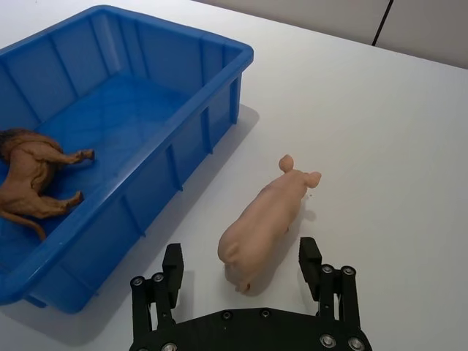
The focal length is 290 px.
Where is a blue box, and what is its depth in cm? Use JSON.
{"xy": [183, 146], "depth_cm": 20.8}
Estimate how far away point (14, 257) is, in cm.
19.7
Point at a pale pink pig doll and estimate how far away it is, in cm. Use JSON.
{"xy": [267, 219], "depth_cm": 16.6}
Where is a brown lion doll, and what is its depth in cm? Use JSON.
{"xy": [31, 180], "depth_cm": 19.9}
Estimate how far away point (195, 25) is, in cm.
42.2
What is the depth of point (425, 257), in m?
0.205
